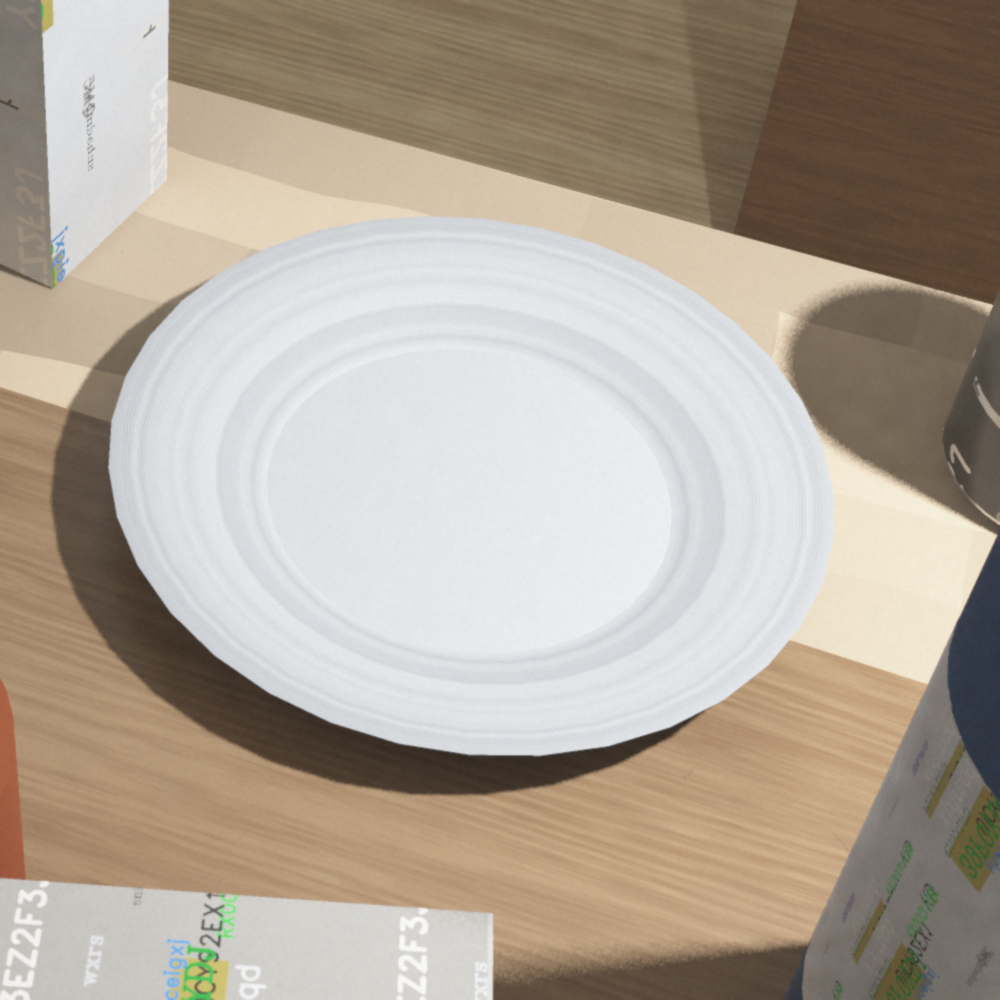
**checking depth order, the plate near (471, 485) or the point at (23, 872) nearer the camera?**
The point at (23, 872).

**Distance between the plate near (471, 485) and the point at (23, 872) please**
Approximately 20.2 centimetres.

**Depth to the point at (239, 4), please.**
Approximately 209.3 centimetres.

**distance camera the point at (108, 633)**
Approximately 56.2 centimetres.

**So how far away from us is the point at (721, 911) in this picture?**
Approximately 52.9 centimetres.

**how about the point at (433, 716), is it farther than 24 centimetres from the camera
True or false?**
True.

